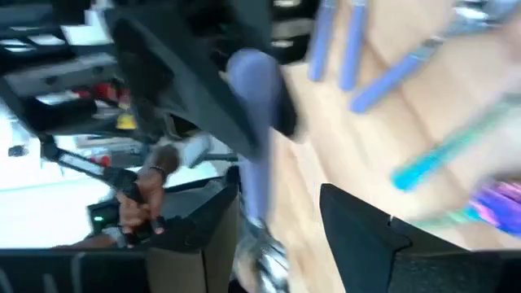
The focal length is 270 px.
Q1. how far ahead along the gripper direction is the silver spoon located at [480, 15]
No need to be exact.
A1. The silver spoon located at [480, 15] is 4 inches ahead.

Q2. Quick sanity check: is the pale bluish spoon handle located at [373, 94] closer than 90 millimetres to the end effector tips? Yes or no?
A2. no

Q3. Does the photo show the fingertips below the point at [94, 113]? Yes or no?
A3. Yes.

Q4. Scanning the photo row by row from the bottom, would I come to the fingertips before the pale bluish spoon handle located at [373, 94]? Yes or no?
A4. Yes.

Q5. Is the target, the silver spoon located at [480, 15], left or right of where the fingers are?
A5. Easy: right.

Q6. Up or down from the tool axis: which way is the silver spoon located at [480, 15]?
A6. To aim directly at the silver spoon located at [480, 15], the end effector must shift, in its own frame, up.

